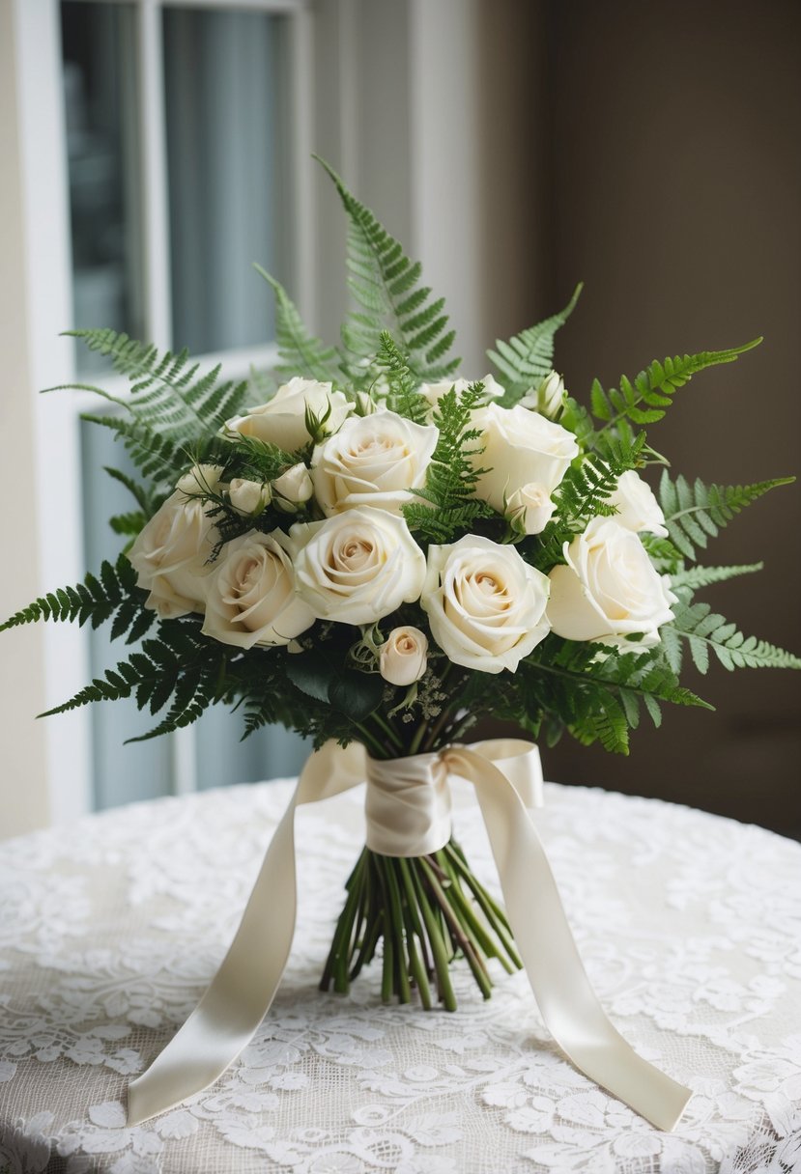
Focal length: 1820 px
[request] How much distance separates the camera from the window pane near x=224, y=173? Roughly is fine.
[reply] ~1637 mm.
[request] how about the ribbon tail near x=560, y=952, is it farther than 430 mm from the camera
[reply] Yes.
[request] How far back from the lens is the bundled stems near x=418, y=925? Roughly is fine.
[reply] ~983 mm.
